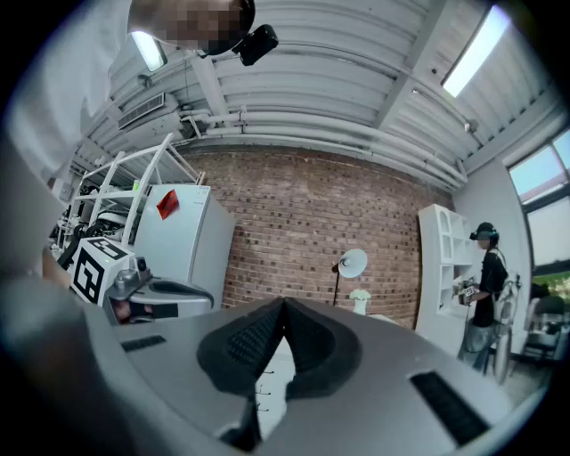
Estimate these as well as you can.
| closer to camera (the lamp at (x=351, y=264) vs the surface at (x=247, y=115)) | the lamp at (x=351, y=264) |
